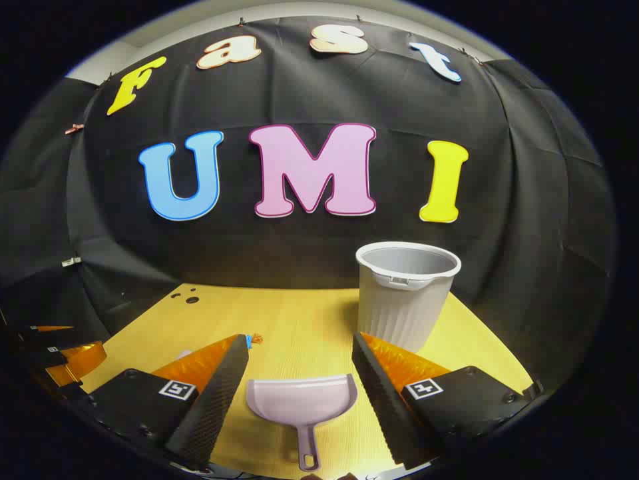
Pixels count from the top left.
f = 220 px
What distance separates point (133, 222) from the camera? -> Its depth is about 24.3 in.
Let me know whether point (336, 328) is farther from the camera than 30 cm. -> yes
